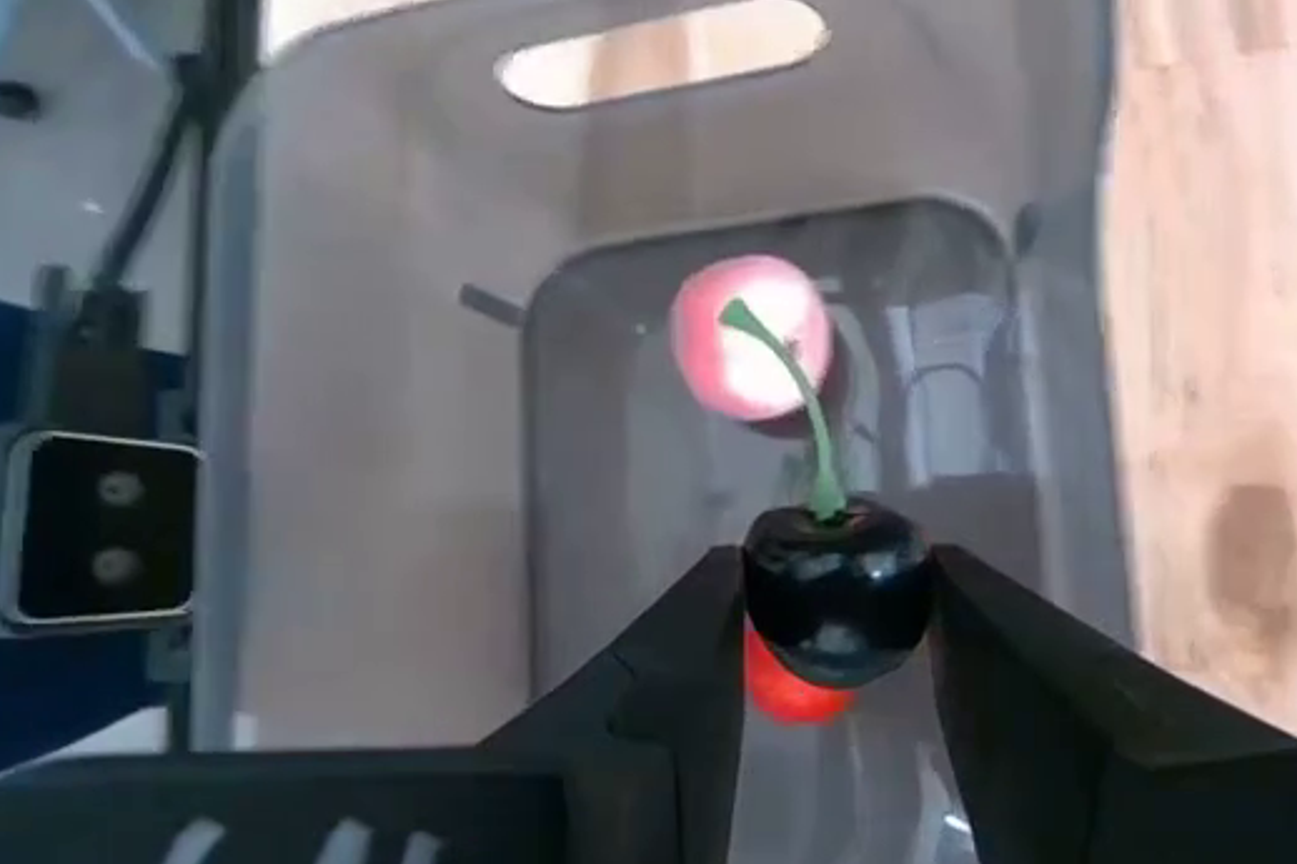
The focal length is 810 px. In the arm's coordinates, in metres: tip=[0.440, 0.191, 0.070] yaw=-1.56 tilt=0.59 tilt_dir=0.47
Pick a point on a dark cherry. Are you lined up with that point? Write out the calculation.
Dark cherry: pixel (832, 584)
Spot straight below the gripper: (847, 579)
Error right in the picture ≈ 0.001 m
Error up in the picture ≈ -0.001 m
Picture right, in the arm's axes = (cos(yaw), sin(yaw)) = (cos(-1.56), sin(-1.56)) = (0.011, -1.000)
Picture up, in the arm's axes = (-sin(yaw), cos(yaw)) = (1.000, 0.011)
Move = error right × picture right + error up × picture up = 0.001 × (0.011, -1.000) + (-0.001) × (1.000, 0.011) = (-0.001, -0.001) m
Target = tip + move = (0.440, 0.191) + (-0.001, -0.001) = (0.439, 0.190) m
Length of the move = √((-0.001)² + (-0.001)²) = 0.001 m
Lined up (within 0.02 m)? 0.001 < 0.02, so yes
